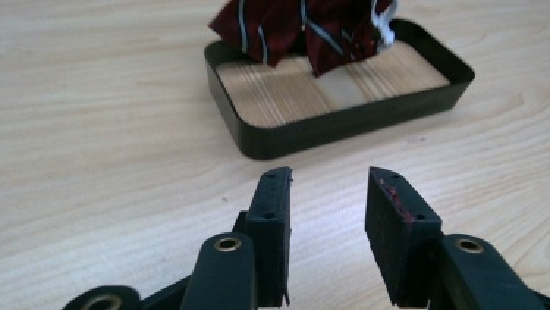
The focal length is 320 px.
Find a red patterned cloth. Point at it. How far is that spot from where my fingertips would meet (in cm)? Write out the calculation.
Where the fingertips would meet: pixel (326, 197), depth ≈ 11.4 cm
Red patterned cloth: pixel (258, 25), depth ≈ 21.1 cm
Forward = object depth - fingertip depth = 21.1 - 11.4 = 9.7 cm
Right of the fingertips ≈ -3.7 cm
Down from the fingertips ≈ -10.8 cm
Distance = √(forward² + right² + down²) = √(9.7² + (-3.7)² + (-10.8)²) = 15.0 cm
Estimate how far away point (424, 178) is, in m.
0.22
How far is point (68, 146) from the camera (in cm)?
19.4
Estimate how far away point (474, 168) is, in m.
0.23
